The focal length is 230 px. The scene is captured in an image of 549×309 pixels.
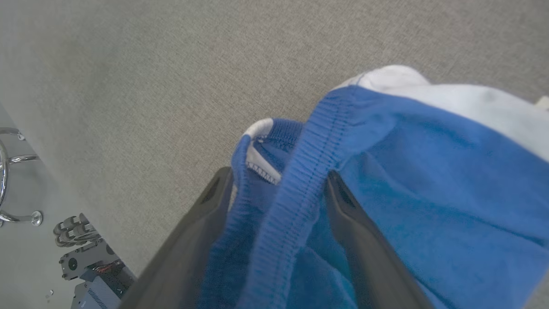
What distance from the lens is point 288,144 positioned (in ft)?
0.493

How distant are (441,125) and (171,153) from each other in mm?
187

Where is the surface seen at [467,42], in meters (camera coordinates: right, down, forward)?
(0.127, -0.074, 0.148)

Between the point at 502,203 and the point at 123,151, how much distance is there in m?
0.268

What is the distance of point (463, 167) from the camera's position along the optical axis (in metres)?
0.130

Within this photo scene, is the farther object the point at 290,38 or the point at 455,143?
the point at 290,38

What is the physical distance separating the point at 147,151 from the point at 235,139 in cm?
8.1

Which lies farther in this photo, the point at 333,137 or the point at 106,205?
the point at 106,205

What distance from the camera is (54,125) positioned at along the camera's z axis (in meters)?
0.221

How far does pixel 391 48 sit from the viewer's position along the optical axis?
155 millimetres

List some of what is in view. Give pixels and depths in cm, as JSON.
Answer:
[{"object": "garment", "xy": [434, 186], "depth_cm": 13.0}]

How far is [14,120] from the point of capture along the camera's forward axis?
23.9cm

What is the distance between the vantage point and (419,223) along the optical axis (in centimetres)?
13.2

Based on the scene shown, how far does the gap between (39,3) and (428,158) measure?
0.420 meters

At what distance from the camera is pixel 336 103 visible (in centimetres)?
11.4

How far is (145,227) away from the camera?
188 mm

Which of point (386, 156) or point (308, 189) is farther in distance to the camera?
point (386, 156)

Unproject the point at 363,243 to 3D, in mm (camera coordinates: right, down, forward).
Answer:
(28, 28, 73)
